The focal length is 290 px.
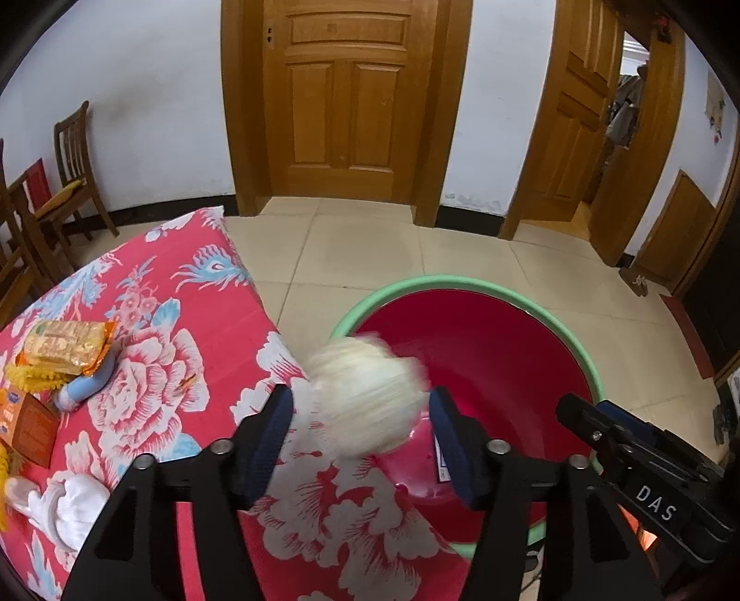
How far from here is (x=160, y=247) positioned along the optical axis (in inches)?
10.14

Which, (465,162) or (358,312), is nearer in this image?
(358,312)

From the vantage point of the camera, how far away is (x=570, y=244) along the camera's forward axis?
4.656 feet

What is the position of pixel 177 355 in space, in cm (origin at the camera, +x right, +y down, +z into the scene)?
(-13.3, 2.8, 17.2)

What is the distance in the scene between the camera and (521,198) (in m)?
1.14

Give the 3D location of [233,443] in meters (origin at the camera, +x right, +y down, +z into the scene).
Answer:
(-0.040, 0.039, 0.074)

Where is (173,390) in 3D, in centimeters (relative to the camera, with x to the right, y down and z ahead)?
(-12.6, 4.9, 15.4)

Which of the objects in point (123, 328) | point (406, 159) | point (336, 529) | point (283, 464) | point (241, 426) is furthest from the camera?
point (406, 159)

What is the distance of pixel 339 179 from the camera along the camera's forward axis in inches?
53.75

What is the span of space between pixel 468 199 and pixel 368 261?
1.907ft

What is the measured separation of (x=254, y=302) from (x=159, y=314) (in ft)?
0.29

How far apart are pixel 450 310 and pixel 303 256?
932mm

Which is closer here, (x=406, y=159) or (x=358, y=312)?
(x=358, y=312)

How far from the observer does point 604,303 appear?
3.595ft

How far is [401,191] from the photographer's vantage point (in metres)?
1.40

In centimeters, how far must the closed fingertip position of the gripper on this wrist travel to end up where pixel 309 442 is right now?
4.7

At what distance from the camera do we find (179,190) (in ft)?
3.91

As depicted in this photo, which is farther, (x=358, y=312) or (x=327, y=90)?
(x=327, y=90)

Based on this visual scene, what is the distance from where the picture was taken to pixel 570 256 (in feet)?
4.36

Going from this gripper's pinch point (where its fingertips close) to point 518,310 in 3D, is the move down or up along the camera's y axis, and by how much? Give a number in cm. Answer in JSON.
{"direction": "up", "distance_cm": 4.0}

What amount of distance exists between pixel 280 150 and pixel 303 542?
1.55 meters

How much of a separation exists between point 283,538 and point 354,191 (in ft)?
4.99

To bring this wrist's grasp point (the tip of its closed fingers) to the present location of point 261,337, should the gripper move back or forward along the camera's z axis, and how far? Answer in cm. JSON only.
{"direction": "forward", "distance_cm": 5.9}

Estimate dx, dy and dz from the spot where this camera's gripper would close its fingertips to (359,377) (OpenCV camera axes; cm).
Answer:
(-0.2, -0.5, 0.6)

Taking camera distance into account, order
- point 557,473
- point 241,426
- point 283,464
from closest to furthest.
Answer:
point 557,473, point 241,426, point 283,464

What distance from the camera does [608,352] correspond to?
0.89m

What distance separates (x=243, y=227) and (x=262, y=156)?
0.39 metres
